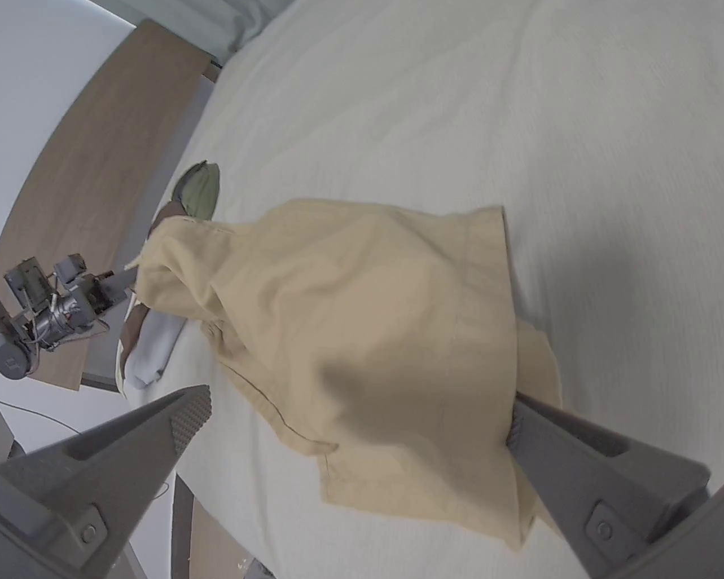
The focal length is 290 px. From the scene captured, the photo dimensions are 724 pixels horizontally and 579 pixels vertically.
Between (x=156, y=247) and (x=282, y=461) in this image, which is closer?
(x=282, y=461)

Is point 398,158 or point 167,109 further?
point 167,109

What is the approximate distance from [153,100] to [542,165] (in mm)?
1349

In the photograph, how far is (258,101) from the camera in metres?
0.535

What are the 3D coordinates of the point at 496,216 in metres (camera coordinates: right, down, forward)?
(0.082, -0.042, 0.164)

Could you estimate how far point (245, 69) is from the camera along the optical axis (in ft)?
2.455

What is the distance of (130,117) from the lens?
0.786m

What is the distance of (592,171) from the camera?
0.132 m

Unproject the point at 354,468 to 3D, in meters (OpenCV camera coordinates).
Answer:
(-0.004, 0.125, 0.192)

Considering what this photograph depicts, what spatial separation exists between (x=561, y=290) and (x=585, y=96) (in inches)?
4.98

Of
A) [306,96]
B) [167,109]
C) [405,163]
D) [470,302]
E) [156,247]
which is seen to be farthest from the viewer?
[167,109]

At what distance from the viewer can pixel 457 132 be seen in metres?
0.198

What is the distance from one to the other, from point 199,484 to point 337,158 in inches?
17.00

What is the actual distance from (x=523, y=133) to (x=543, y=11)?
0.139m

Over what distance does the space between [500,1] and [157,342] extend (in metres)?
0.687

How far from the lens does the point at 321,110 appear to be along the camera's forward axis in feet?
1.112

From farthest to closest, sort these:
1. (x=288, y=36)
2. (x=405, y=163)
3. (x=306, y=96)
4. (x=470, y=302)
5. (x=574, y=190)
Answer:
(x=288, y=36) → (x=306, y=96) → (x=405, y=163) → (x=574, y=190) → (x=470, y=302)

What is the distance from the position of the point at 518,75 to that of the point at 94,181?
3.880ft

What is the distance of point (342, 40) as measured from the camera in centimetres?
37.1

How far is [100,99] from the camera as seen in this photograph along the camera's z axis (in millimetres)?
689

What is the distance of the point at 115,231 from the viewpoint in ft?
2.567

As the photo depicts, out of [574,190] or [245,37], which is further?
[245,37]

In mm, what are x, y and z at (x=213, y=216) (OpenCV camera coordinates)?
(-282, -133, 502)
